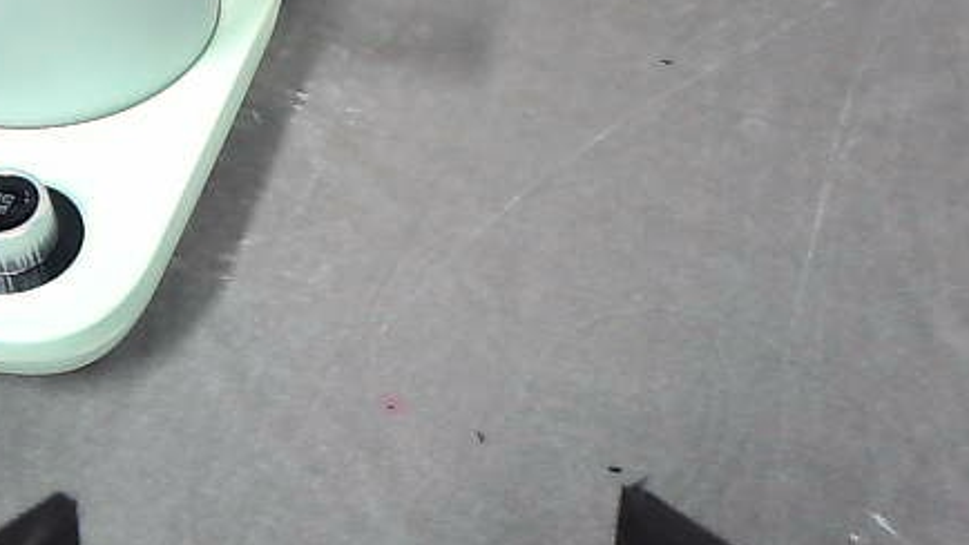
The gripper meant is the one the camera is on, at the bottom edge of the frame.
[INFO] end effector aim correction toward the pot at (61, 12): left by 0.099 m and up by 0.033 m
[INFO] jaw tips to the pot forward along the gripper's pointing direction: 0.258 m
